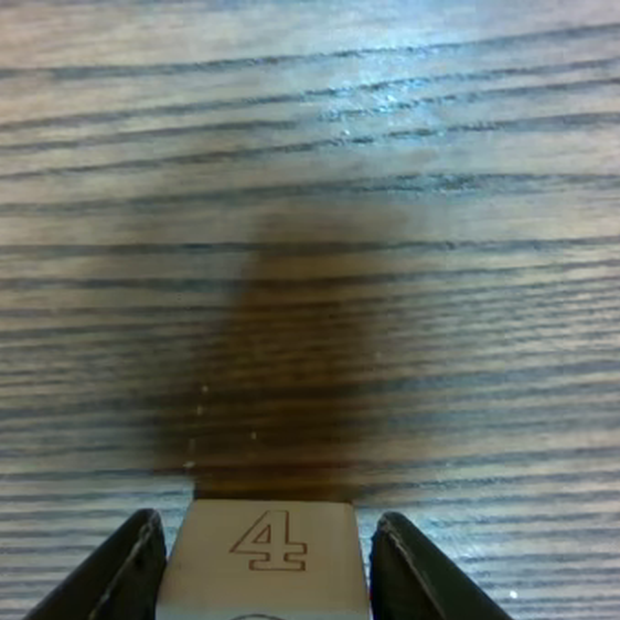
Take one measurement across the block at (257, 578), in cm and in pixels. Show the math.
Physical span ~ 2.9 cm
Edge pixels: (163, 578), (364, 578)
Apparent span = 364 - 163 = 201 px
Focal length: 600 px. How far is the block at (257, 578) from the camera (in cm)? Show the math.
Distance from the camera = focal length * physical span / apparent span = 600 * 2.9 / 201 = 8.7 cm
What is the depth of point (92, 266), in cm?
10.5
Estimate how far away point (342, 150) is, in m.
0.10
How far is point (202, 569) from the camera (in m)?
0.09
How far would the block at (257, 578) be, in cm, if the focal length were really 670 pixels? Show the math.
Distance from the camera = focal length * physical span / apparent span = 670 * 2.9 / 201 = 9.7 cm
